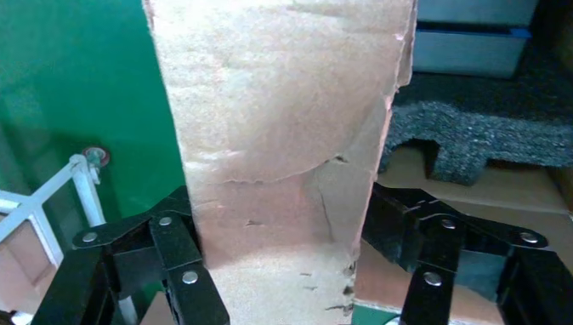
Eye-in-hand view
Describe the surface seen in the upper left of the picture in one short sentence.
It is a smooth, shiny green surface.

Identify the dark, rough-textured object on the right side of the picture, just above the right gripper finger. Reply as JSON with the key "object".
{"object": "black foam packing piece"}

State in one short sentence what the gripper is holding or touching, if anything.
The gripper is holding a worn, creased piece of brown cardboard between its fingers.

Please tell me whether the grey-blue block located at (478, 35) or point (151, 79) is farther from the camera.
Point (151, 79).

Range to point (323, 237)?
12.6 cm.

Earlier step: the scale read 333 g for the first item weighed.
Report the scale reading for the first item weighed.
333 g

